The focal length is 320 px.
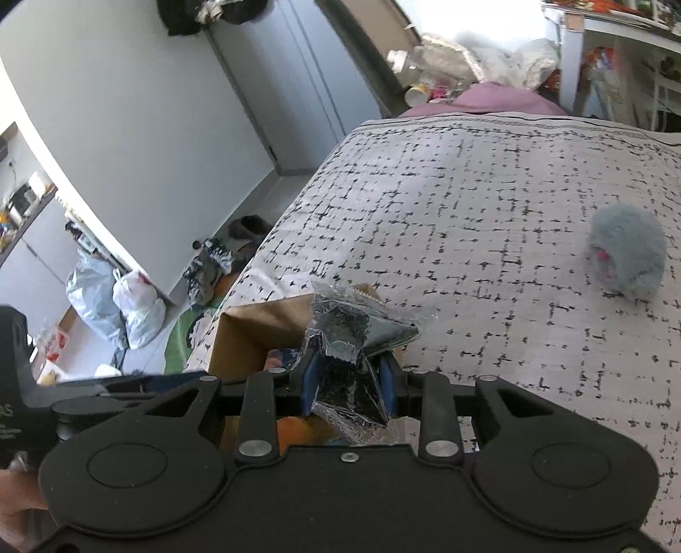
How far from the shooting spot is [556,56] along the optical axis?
49.3cm

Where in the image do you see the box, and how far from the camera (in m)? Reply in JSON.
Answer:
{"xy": [256, 331], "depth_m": 0.311}

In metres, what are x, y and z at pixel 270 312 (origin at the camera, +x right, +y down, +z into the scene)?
(-0.074, 0.030, 0.289)

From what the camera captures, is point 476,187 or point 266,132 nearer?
point 476,187

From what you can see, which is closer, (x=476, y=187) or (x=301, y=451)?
(x=301, y=451)

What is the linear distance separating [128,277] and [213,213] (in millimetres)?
512

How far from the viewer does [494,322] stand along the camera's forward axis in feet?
0.938

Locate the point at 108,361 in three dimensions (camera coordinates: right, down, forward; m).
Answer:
(-1.203, 0.406, 1.204)

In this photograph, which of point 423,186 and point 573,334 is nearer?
point 573,334

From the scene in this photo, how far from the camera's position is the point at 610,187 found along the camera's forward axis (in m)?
0.320

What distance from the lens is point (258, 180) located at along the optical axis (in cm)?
159.4

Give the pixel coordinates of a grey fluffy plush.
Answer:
(625, 254)

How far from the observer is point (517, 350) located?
256mm

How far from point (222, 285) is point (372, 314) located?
4.000ft

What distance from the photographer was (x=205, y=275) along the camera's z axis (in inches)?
48.25

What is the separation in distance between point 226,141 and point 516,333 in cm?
153.2

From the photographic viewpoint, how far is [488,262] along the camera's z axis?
0.332 m

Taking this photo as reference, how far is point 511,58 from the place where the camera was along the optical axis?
0.640m

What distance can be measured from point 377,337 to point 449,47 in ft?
2.590
